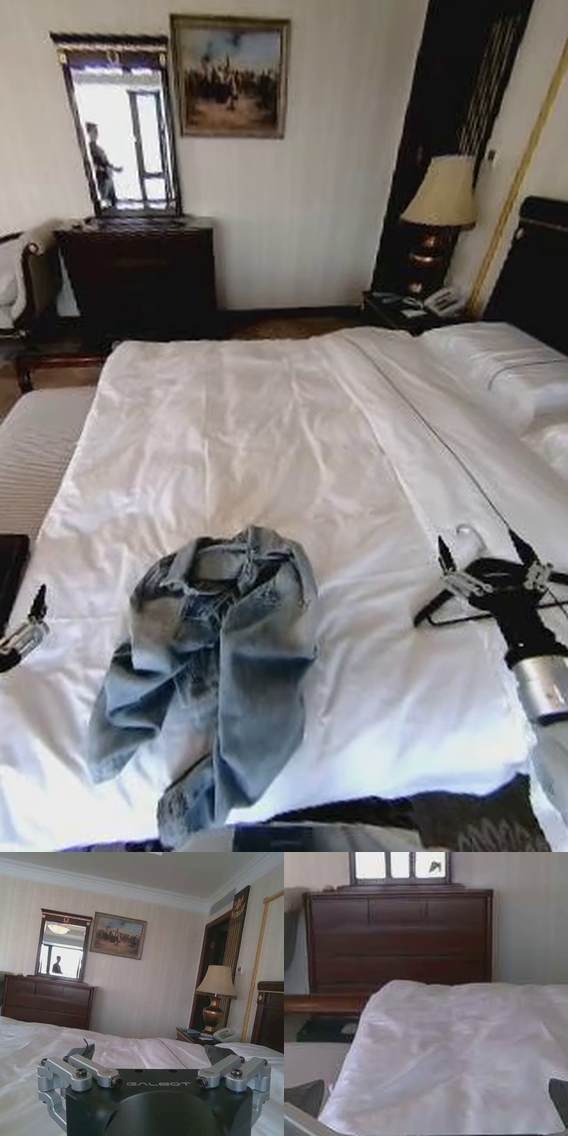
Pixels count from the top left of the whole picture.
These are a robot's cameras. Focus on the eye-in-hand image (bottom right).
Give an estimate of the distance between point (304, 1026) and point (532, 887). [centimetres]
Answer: 183.4
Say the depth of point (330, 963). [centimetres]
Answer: 322.4
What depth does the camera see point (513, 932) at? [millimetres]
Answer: 3696
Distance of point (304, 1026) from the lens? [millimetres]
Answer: 3205
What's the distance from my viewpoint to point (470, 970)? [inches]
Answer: 127.4
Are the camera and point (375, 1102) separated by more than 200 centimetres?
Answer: no
